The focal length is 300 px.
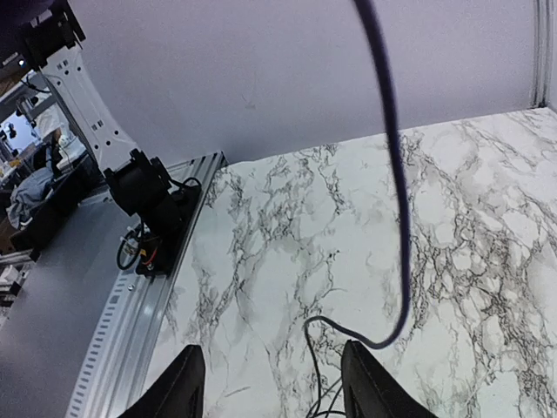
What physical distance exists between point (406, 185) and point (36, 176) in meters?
1.519

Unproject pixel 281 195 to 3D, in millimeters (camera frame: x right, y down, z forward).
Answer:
(16, -18, 463)

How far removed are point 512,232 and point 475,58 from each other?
0.368 m

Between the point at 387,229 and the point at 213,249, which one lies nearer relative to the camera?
the point at 387,229

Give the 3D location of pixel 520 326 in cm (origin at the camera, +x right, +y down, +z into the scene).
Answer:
(23.5, 11.3, 19.8)

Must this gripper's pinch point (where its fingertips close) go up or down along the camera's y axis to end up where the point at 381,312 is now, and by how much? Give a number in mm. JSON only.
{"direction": "down", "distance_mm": 53}

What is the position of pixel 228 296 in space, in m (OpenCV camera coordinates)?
(-0.052, 0.108, 0.351)

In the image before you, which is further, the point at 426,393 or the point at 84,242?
the point at 84,242

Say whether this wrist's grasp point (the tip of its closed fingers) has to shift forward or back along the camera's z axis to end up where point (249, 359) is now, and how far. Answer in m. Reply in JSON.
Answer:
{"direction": "forward", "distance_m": 0.187}

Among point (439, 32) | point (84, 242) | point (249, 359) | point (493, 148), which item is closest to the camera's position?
point (249, 359)

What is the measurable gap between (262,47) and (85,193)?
25.20 inches

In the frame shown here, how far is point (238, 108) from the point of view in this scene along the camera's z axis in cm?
57.6

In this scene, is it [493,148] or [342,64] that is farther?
[342,64]

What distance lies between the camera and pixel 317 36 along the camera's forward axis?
461 millimetres

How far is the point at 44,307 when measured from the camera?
1.480 ft

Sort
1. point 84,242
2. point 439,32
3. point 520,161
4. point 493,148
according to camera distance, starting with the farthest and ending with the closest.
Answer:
point 84,242 > point 439,32 > point 493,148 > point 520,161

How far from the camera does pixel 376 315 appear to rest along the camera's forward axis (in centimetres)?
27.2

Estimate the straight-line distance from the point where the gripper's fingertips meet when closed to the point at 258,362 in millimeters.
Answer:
210

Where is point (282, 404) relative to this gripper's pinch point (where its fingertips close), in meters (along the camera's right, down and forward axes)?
(0.009, 0.129, 0.141)

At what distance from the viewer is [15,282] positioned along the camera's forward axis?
0.528 meters

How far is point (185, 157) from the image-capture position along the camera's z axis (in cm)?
67.1

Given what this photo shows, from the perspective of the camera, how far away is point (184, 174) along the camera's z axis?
0.628m

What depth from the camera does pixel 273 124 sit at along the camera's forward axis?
59.2 centimetres

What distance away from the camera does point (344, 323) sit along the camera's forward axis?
0.278m

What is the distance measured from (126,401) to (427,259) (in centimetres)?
38.2

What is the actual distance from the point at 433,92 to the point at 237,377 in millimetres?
573

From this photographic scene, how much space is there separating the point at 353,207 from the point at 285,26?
1.084 feet
